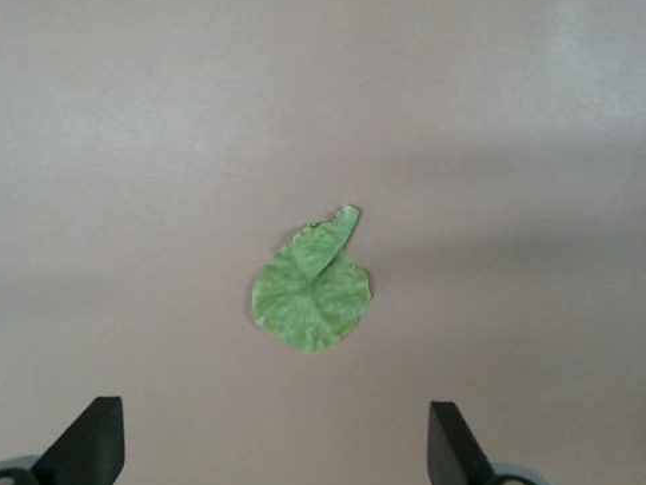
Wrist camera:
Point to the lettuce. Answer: (312, 299)
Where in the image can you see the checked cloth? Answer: This image doesn't seem to have a checked cloth in it.
